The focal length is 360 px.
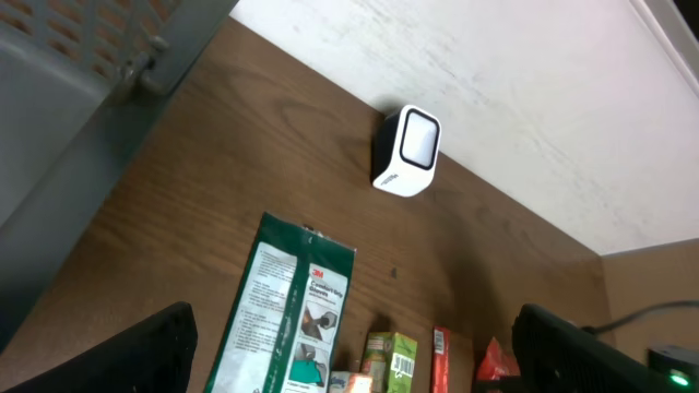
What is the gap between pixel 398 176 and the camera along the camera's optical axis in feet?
1.762

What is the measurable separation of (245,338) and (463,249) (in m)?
0.424

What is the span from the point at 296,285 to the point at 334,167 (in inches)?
7.43

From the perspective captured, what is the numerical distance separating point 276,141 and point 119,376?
0.437 metres

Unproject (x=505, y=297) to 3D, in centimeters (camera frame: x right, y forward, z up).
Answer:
(29.4, 67.9, -19.3)

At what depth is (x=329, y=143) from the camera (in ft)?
1.770

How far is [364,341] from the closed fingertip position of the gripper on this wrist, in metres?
0.403

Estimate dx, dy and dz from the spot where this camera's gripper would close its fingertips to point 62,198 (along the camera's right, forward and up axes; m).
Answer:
(-0.115, 0.045, 0.033)

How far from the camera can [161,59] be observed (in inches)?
6.41

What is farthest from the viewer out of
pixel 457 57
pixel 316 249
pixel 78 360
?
pixel 457 57

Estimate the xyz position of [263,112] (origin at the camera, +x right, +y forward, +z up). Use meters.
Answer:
(-0.122, 0.488, 0.116)

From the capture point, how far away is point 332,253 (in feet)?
1.562

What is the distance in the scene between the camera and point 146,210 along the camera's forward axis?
364mm

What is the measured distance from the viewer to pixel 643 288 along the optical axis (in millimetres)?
894

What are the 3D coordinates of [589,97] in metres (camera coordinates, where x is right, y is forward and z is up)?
(0.367, 0.544, 0.154)

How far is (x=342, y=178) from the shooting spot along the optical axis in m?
0.534

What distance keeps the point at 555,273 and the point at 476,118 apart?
0.458 m

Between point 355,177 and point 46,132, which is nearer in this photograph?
point 46,132

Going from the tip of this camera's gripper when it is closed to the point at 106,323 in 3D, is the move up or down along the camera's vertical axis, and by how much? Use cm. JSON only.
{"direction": "down", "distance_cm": 8.0}

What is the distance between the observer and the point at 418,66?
1.768 ft

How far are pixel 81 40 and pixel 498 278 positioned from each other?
70.7 centimetres

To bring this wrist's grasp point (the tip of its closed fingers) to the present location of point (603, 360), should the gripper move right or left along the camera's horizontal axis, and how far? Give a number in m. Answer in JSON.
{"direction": "right", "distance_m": 0.047}

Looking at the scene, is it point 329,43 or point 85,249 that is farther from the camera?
point 329,43

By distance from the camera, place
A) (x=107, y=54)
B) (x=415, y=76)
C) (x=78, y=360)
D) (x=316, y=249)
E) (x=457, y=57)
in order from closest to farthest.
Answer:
(x=78, y=360), (x=107, y=54), (x=316, y=249), (x=457, y=57), (x=415, y=76)

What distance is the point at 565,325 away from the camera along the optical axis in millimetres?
78

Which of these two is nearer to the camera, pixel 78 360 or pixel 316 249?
pixel 78 360

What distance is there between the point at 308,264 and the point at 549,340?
384 mm
